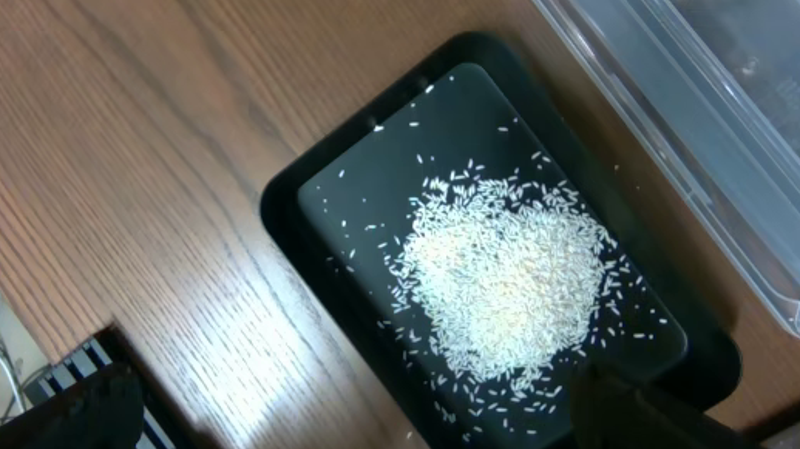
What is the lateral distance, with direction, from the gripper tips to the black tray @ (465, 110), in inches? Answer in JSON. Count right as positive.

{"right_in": 3.1}

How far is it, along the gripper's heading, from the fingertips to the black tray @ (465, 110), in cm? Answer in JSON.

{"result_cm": 26.7}

